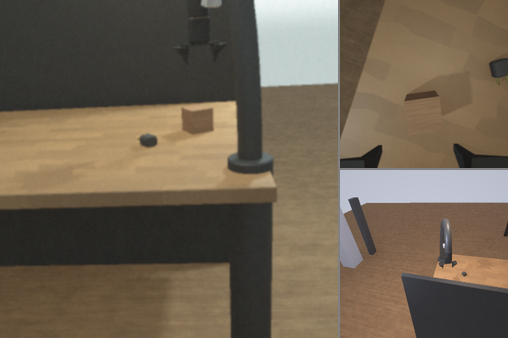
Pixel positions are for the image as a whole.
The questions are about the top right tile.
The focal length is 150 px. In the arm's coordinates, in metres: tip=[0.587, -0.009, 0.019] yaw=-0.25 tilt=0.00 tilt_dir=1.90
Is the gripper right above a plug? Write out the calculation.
Plug: at (500, 68)
Where the gripper would land: (417, 111)
Offset right in the picture ≈ 0.158 m
Offset up in the picture ≈ 0.071 m
Picture right, in the arm's axes = (cos(yaw), sin(yaw)) = (cos(-0.25), sin(-0.25)) = (0.969, -0.247)
Picture up, in the arm's axes = (-sin(yaw), cos(yaw)) = (0.247, 0.969)
Move = offset right · picture right + offset up · picture up = 0.158 · (0.969, -0.247) + 0.071 · (0.247, 0.969) = (0.171, 0.030) m
Goal = tip + move = (0.587, -0.009) + (0.171, 0.030) = (0.758, 0.021) m
Length of the move = √(0.171² + 0.030²) = 0.174 m
Lined up (within 0.02 m)? 0.174 ≥ 0.02, so no
